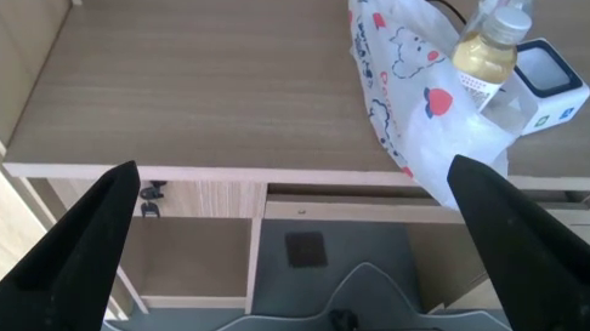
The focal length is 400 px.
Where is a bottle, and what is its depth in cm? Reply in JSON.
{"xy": [486, 52], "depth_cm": 41.7}
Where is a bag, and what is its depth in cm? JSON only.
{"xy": [431, 127], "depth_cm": 40.1}
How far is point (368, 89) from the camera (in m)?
0.517
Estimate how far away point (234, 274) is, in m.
1.106
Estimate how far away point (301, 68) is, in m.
0.593
